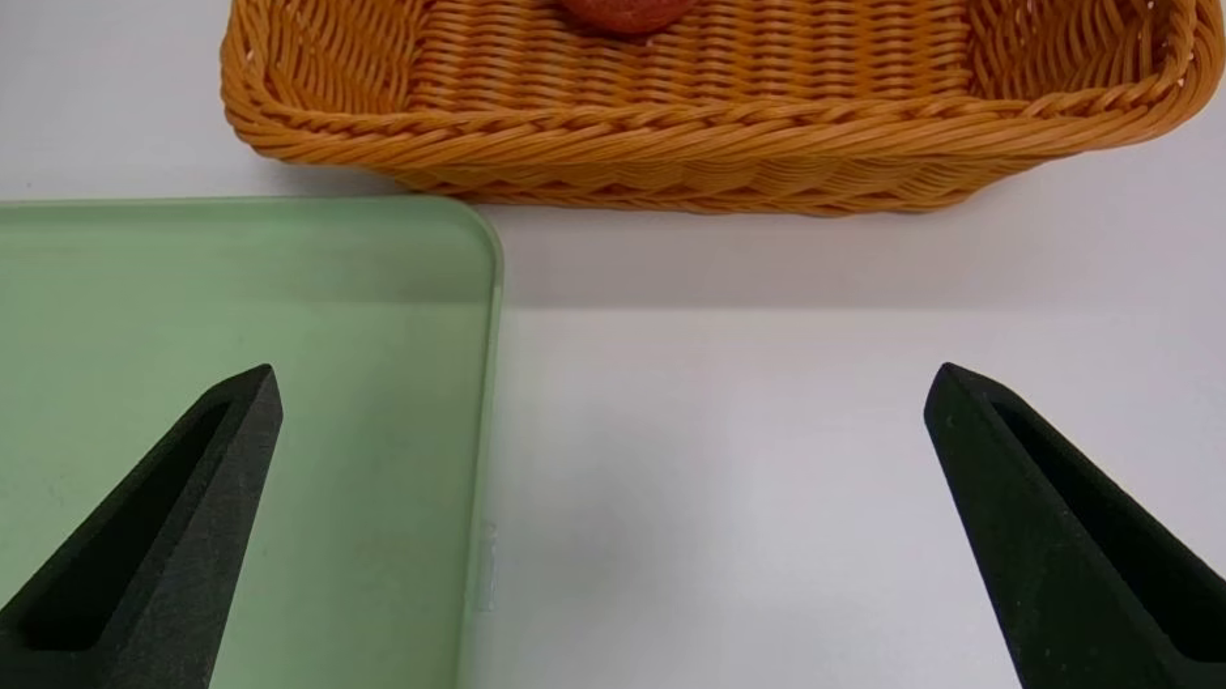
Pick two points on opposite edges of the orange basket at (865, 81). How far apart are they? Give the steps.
True size ≈ 28.9 cm
Edge pixels: (222, 83), (1216, 83)
Size in pixels = 1216 - 222 = 994 px
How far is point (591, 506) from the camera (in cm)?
30.2
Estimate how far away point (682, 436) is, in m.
0.31
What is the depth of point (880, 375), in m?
0.30
